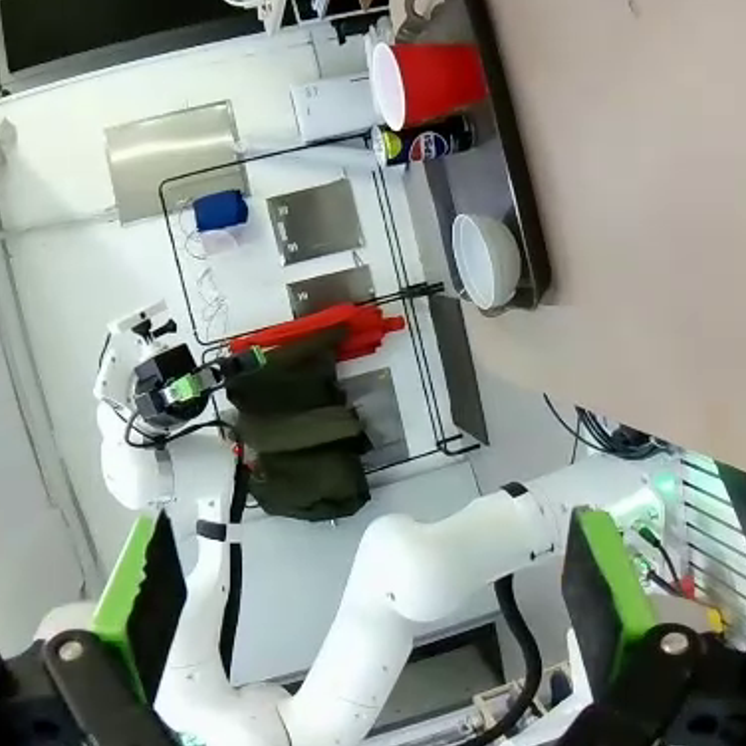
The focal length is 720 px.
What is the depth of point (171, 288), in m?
4.03
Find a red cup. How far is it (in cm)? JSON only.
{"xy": [421, 82], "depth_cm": 73.1}
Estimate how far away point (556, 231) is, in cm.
71.3
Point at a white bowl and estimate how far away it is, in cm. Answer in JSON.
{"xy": [487, 254], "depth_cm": 77.6}
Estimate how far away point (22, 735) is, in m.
0.09
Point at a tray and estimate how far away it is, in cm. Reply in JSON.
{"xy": [483, 181], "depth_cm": 86.4}
